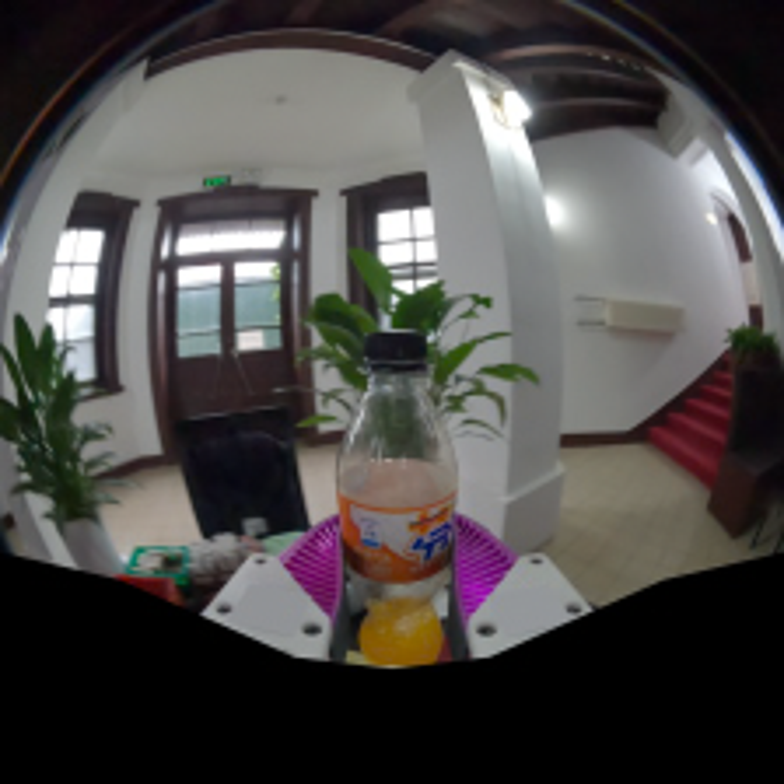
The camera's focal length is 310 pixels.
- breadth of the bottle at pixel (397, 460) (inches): 1.7
